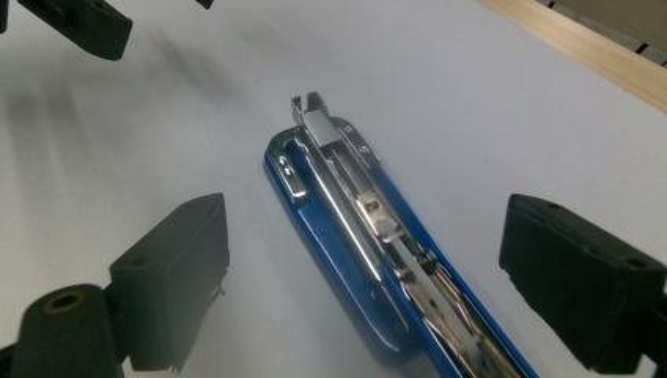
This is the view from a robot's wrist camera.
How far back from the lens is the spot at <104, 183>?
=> Its depth is about 0.194 metres.
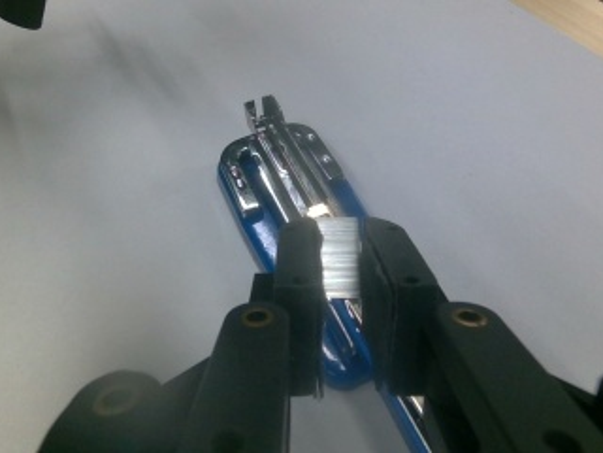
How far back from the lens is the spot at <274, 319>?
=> Its depth is about 0.068 metres.
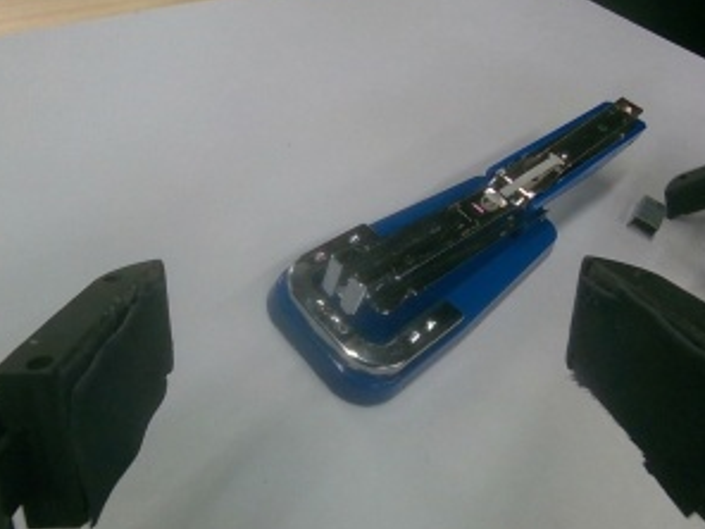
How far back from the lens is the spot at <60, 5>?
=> Its depth is about 0.321 metres.
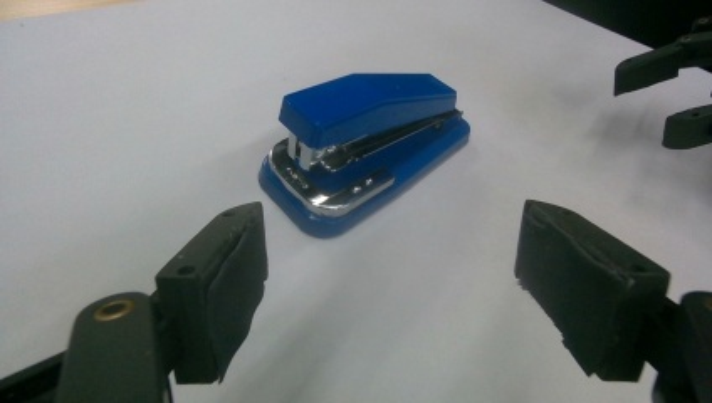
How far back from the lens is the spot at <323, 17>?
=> Its depth is about 0.324 metres.
